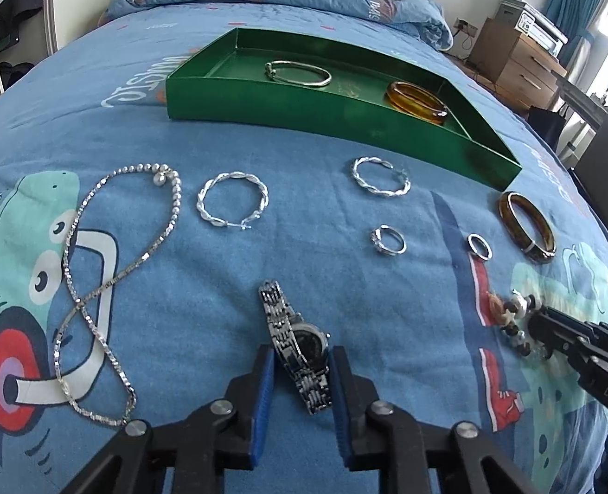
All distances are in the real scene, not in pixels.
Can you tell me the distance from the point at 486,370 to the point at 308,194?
0.14 m

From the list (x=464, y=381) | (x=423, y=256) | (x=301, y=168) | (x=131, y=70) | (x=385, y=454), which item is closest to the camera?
(x=385, y=454)

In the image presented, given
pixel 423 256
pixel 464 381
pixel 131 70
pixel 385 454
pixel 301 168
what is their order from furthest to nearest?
pixel 131 70, pixel 301 168, pixel 423 256, pixel 464 381, pixel 385 454

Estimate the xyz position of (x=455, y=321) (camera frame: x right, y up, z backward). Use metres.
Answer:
(0.081, -0.038, -0.133)

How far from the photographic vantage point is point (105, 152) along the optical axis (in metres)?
0.16

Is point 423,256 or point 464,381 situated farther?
point 423,256

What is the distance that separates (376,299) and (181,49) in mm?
409

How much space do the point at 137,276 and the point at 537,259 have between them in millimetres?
279

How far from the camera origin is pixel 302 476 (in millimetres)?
84

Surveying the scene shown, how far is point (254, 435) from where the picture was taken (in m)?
0.06

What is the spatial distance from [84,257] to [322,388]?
0.446ft

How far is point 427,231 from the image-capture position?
162 millimetres

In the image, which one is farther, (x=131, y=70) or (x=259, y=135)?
(x=131, y=70)

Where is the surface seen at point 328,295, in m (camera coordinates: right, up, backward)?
(0.011, -0.022, -0.129)

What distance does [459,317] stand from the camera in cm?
13.5

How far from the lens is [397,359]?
0.12 metres

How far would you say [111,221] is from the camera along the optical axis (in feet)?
0.43

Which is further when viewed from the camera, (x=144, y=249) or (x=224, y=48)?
(x=224, y=48)

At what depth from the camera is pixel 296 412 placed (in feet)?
0.33

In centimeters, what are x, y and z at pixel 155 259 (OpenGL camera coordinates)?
(-7.3, -0.5, -12.6)

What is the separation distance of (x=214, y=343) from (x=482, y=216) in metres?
0.20

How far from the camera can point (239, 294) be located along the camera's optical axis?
124 millimetres
